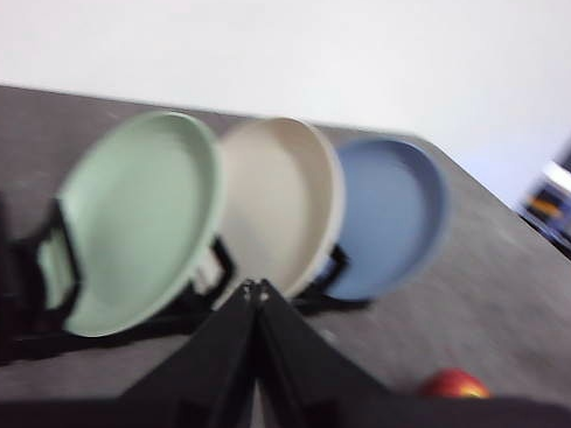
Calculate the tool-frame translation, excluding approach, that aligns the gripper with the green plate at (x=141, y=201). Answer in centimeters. Go 10.1 centimetres left and 10.2 centimetres down.
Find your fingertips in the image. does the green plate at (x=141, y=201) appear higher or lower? The green plate at (x=141, y=201) is higher in the image.
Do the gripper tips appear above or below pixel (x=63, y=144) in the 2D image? The gripper tips appear below pixel (x=63, y=144) in the 2D image.
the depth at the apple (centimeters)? It's roughly 48.4 centimetres from the lens.
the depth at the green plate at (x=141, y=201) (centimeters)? It's roughly 47.2 centimetres from the lens.
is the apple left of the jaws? Nope
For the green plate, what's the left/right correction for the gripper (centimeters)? Approximately 10.1 centimetres left.
